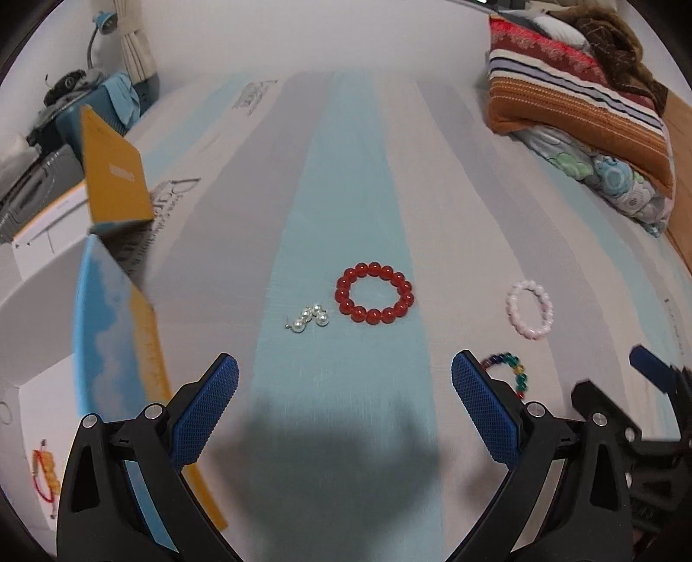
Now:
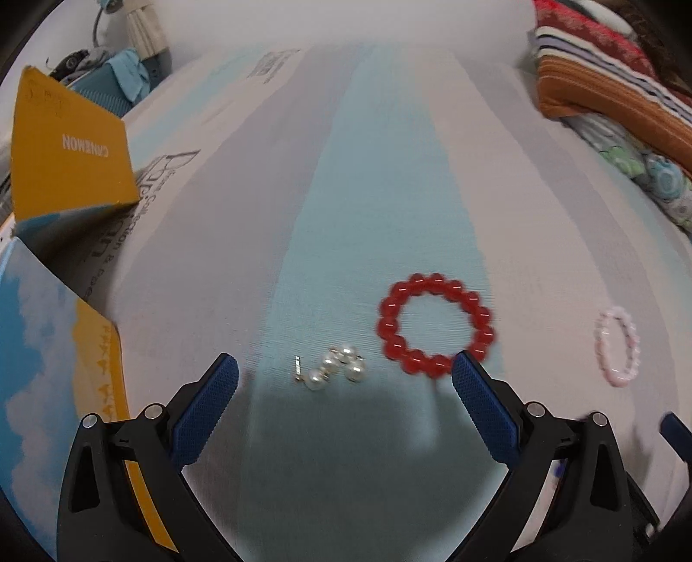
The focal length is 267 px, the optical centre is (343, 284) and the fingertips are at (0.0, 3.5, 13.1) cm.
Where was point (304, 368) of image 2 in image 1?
[290, 319]
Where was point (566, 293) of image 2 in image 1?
[479, 273]
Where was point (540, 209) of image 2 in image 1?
[466, 213]
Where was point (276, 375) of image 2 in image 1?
[273, 325]
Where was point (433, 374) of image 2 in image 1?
[371, 321]
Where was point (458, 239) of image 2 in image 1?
[393, 239]
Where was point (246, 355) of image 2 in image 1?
[254, 316]
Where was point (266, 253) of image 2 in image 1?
[263, 254]
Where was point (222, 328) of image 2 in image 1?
[235, 301]
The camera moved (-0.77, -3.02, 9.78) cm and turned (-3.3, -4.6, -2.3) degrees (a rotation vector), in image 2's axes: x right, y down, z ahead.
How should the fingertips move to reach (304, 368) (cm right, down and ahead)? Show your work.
Same point in image 1: (290, 319)
Lens distortion: small
Without the rotation = (290, 319) rotated by (3.3, 4.6, 2.3) degrees = (311, 301)
Shift in y = 301 - 368 = -67 px
Pixels from centre = 301 - 284 = 17 px
Depth = (focal length × move down - pixels from centre × move ahead) / shift = (267 × (-3.02) - 17 × 9.78) / (-67) = (-806.34 - 166.26) / (-67) = -972.6 / (-67) = 14.5 cm
Right of the camera ≈ -2.2 cm
Down from the camera ≈ 4.7 cm
Offset = (right, down, depth) - fingertips = (-2.2, 4.7, 14.5) - (0.0, 3.5, 13.1) = (-2.2, 1.2, 1.4) cm
Between the fingers? maybe
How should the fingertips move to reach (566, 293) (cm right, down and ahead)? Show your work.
Same point in image 1: (479, 273)
Lens distortion: too large to triangulate
Estimated depth ≈ 16.4 cm
Right of the camera ≈ 18.5 cm
Down from the camera ≈ 0.7 cm
Offset = (right, down, depth) - fingertips = (18.5, 0.7, 16.4) - (0.0, 3.5, 13.1) = (18.5, -2.8, 3.3) cm
Between the fingers? no
